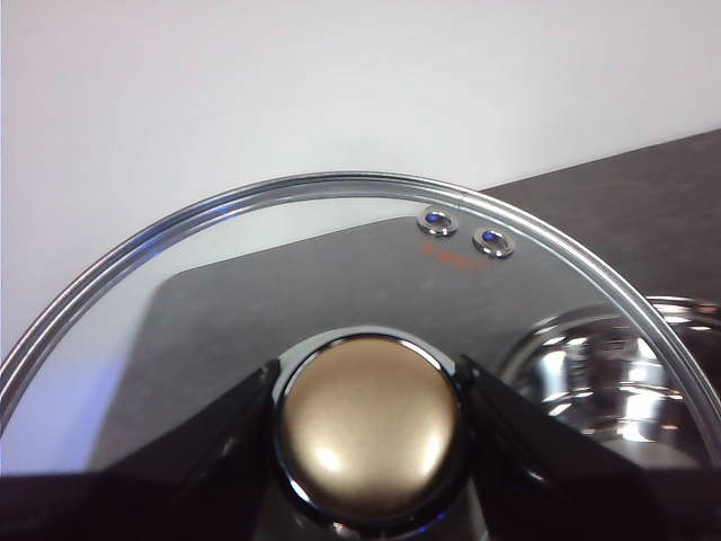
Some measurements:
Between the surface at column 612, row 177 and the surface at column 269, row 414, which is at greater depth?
surface at column 612, row 177
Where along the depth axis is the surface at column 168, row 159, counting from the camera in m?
0.737
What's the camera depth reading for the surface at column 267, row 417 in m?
0.110
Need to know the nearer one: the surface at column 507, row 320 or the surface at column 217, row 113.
surface at column 507, row 320
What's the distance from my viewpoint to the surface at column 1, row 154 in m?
0.690
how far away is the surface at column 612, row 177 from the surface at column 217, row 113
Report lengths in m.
0.608
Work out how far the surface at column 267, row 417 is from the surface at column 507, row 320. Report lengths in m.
0.511
